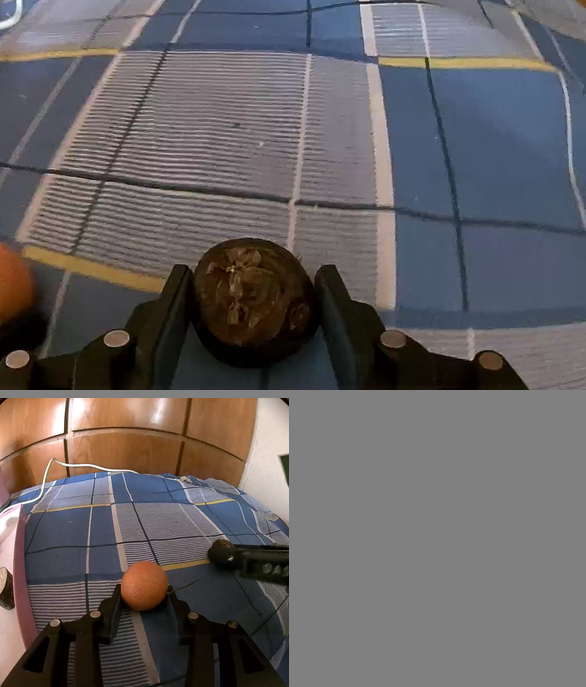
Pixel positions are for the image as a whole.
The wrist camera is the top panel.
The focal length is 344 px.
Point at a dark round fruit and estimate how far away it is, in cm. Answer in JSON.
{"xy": [254, 301], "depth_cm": 9.6}
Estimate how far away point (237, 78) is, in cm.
19.4
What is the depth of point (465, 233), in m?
0.130
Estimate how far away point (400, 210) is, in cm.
13.9
